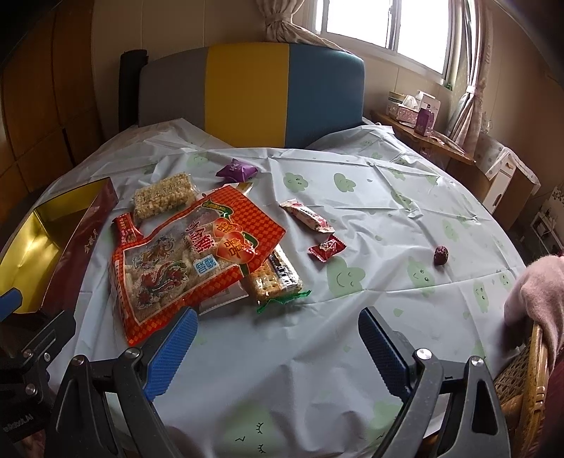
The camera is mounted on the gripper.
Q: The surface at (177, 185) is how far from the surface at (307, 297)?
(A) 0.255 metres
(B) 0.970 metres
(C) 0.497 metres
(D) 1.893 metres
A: A
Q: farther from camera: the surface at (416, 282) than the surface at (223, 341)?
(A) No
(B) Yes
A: B
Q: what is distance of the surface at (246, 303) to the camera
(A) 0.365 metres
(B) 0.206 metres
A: B
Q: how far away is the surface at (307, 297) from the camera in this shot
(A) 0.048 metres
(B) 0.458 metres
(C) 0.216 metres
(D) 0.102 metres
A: C
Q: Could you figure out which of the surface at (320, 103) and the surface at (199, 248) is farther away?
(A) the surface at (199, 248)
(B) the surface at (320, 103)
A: B
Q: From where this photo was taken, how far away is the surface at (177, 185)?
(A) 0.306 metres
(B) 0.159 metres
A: A
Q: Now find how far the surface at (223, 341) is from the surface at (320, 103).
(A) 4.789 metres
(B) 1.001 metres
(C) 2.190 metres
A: B
